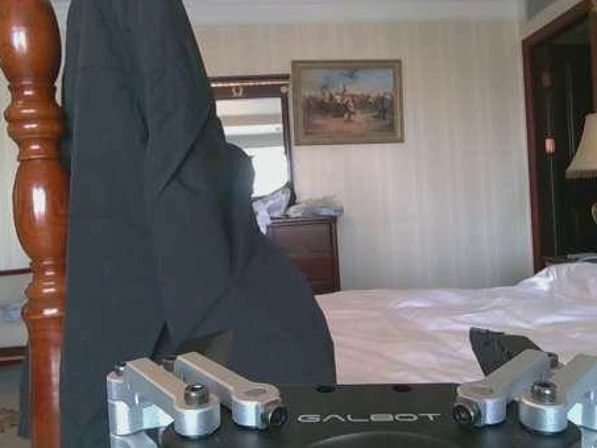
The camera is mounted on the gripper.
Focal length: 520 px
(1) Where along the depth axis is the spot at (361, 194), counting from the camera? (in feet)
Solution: 12.7 feet.
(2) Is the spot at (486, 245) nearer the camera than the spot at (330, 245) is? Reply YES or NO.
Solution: NO.
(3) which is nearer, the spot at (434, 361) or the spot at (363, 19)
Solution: The spot at (434, 361).
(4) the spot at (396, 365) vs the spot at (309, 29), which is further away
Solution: The spot at (309, 29).
